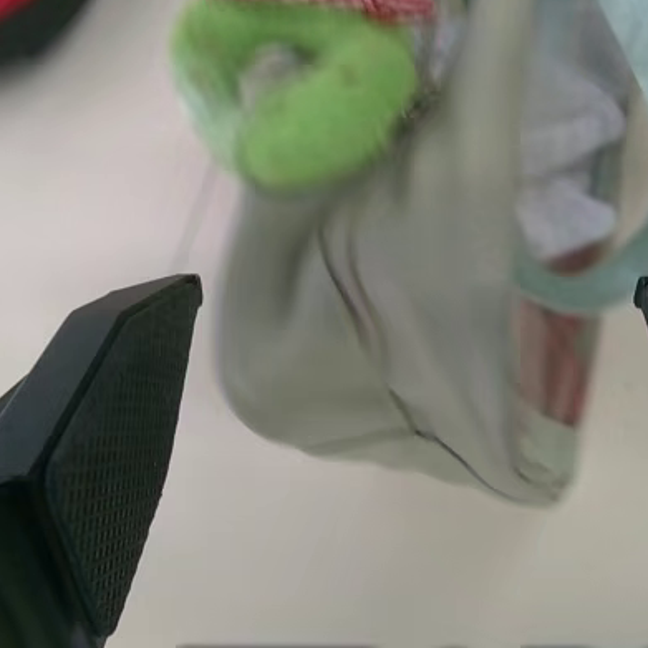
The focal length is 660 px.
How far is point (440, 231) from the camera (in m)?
0.137
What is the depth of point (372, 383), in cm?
15.4
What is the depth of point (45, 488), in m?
0.058
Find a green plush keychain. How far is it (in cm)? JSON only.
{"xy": [325, 121], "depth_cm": 13.9}
